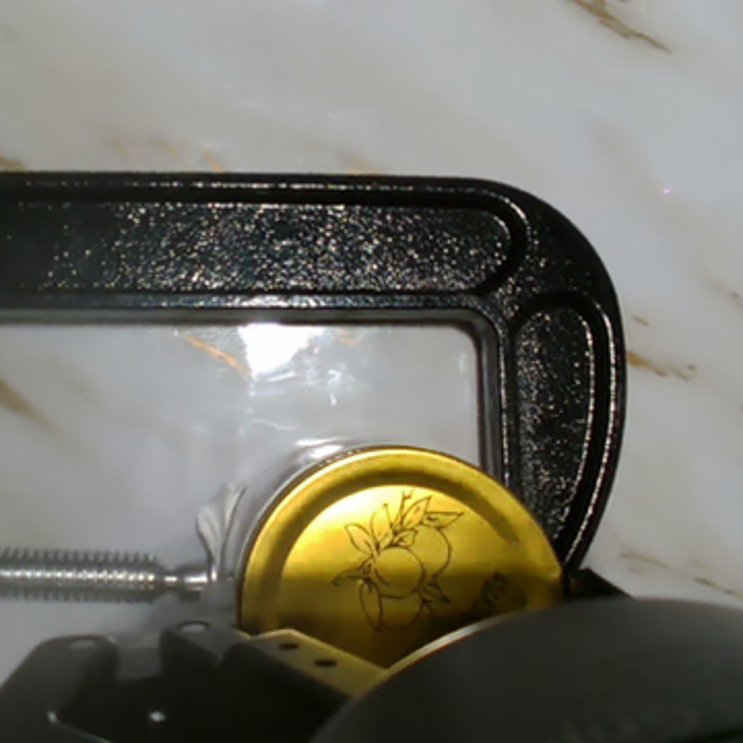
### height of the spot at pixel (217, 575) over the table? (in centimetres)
It's 1.9 cm up.

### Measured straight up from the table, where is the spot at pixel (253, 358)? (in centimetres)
Its height is 0.0 cm.

